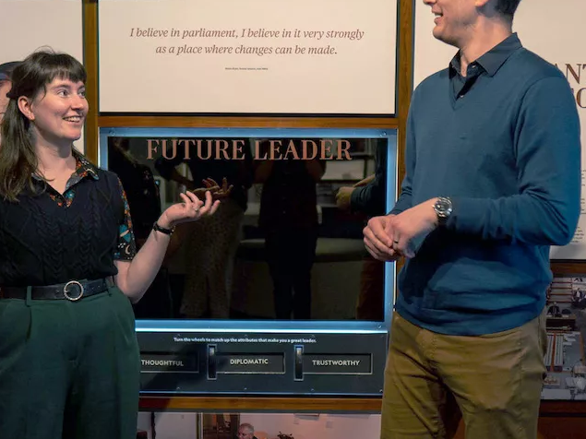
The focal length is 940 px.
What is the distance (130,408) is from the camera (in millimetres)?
2669

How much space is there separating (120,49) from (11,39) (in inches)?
14.7

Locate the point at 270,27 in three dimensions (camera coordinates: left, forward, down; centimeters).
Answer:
(8, 319, -65)

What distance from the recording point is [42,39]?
3158 millimetres

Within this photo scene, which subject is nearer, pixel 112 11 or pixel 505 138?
pixel 505 138

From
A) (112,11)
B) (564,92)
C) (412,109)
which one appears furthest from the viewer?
(112,11)

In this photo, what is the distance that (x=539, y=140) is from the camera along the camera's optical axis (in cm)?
220

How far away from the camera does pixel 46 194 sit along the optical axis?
2.56 m

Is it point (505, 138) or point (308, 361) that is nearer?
point (505, 138)

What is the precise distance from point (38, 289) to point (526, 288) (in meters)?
1.29

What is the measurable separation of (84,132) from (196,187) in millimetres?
429

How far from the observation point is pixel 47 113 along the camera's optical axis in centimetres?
258

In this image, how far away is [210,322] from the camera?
3.39 meters

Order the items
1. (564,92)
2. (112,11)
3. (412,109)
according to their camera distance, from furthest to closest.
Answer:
(112,11) → (412,109) → (564,92)

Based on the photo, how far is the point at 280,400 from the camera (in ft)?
10.9

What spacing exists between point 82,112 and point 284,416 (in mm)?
1345

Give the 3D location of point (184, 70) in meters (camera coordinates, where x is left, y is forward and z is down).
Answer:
(0.37, 3.19, -0.51)

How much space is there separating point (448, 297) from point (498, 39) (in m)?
0.66

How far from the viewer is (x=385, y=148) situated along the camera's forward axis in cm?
328

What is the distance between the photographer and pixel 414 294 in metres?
2.47

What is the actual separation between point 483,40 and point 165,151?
51.0 inches

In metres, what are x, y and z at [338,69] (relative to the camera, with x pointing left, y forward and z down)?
(-0.15, 3.20, -0.51)

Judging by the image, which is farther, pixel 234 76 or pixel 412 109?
pixel 234 76
